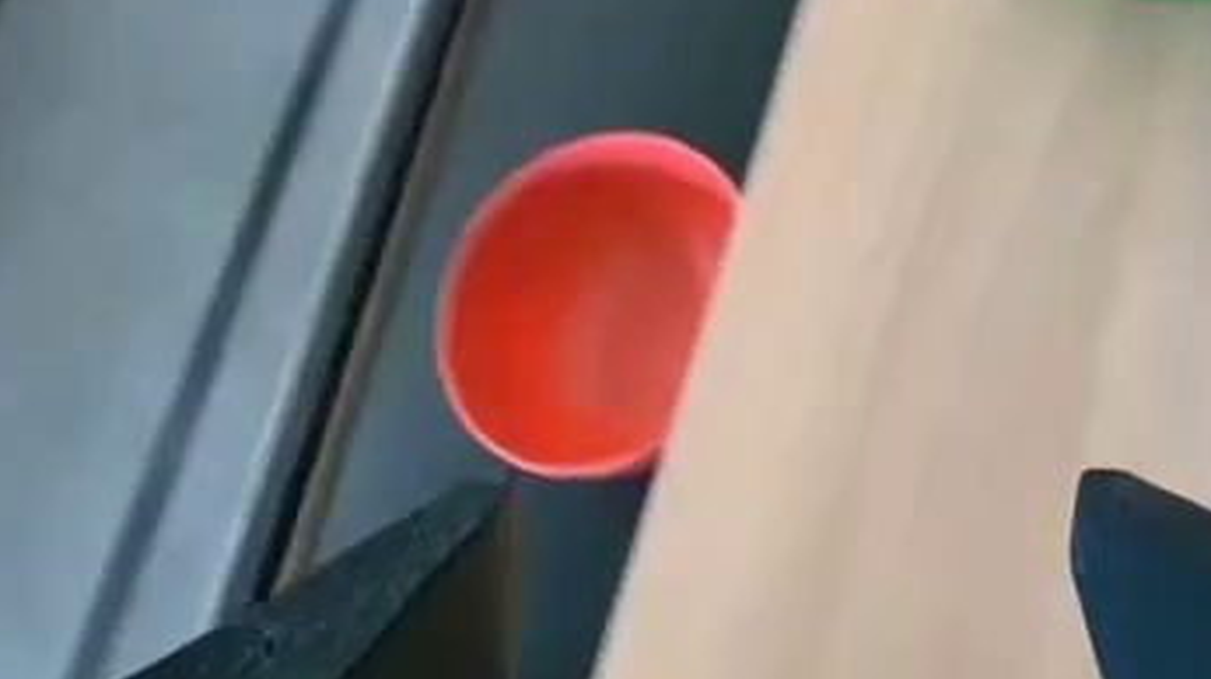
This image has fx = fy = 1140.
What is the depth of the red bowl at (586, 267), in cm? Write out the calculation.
True size ≈ 15.4 cm
Opposite edges: (519, 468), (626, 135)
Size in the image = √((626 - 519)² + (468 - 135)²) = 350 px
Depth = focal length · true size / size in the image = 1140 · 15.4 / 350 = 50.2 cm
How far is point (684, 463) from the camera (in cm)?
34.0
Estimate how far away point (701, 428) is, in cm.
34.3
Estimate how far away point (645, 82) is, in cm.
60.3
